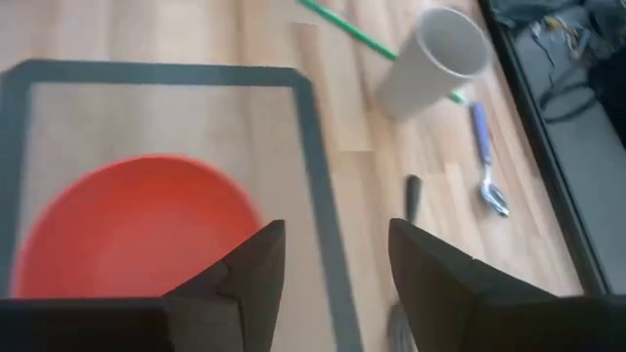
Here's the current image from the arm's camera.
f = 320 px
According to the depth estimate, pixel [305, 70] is 375 millimeters from the camera.
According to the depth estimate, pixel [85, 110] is 291 millimeters from the camera.
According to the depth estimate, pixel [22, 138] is 269 millimeters from the camera.
